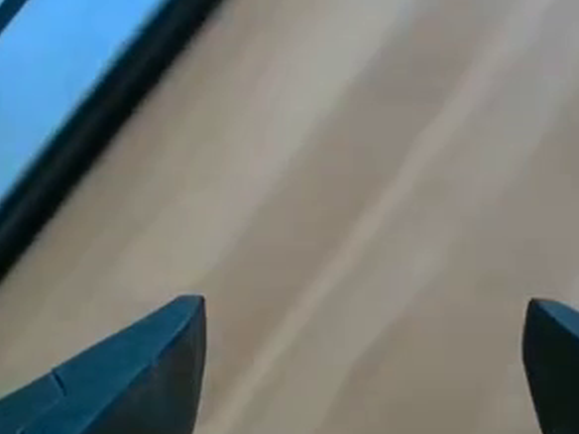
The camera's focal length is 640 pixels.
please estimate depth for the surface at (185, 395)
Answer in a sentence.
It's roughly 10.0 cm from the lens.
The surface at (508, 385) and the surface at (104, 333): distance? Answer in a sentence.
It's about 19.7 cm.
how far apart the surface at (185, 395) and the surface at (419, 96)
Answer in a sentence.
That's roughly 25.3 cm.
Determine whether the surface at (6, 52) or the surface at (419, 96) is closer to the camera. Answer in a sentence.
Pretty sure it's the surface at (419, 96).
